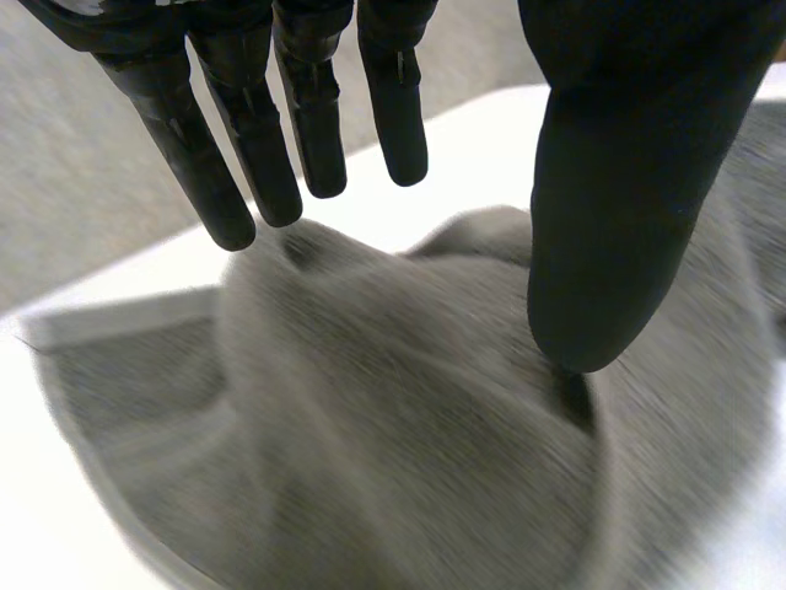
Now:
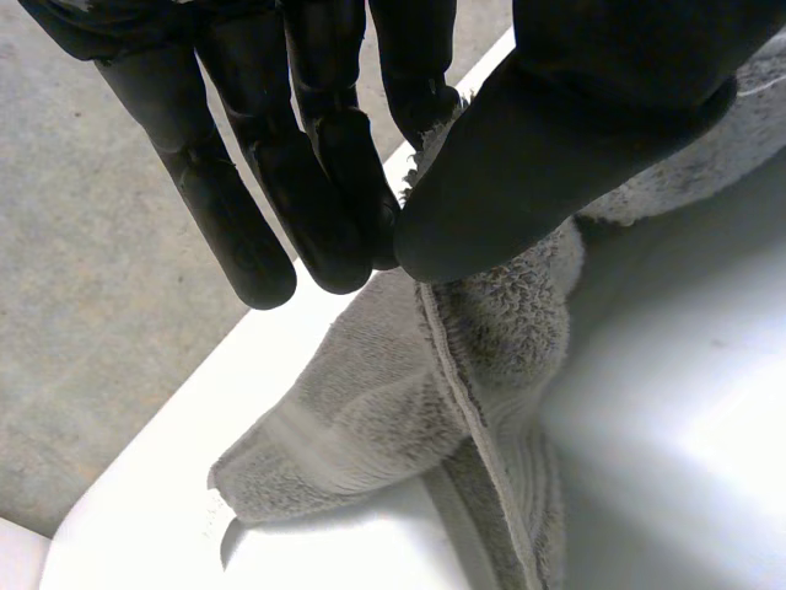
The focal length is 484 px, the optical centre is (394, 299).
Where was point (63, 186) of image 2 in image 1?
out of view
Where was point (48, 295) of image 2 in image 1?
out of view
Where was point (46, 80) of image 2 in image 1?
out of view
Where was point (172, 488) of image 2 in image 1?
out of view
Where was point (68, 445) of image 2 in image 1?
out of view
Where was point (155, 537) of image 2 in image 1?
out of view
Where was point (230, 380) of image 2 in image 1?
[7, 351]
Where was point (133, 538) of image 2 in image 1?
out of view
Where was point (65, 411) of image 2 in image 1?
out of view
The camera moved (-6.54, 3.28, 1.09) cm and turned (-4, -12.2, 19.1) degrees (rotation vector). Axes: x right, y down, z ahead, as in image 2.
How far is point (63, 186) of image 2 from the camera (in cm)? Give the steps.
Same point in image 1: out of view, so can't triangulate
Depth by eye ~ 57.9 cm
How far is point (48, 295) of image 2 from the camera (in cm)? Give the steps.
Same point in image 1: out of view, so can't triangulate
Depth by eye ~ 58.9 cm
